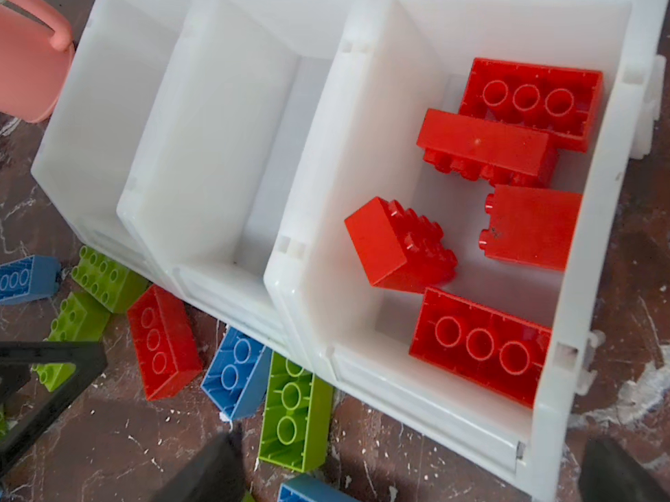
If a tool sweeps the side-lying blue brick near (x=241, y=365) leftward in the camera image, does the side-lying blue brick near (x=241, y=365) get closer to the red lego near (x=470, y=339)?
No
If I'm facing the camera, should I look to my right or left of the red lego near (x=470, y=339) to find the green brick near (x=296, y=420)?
Right
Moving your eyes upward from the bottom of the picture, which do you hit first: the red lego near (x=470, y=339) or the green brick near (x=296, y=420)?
The green brick
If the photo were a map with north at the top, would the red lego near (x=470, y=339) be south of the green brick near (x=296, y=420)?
No
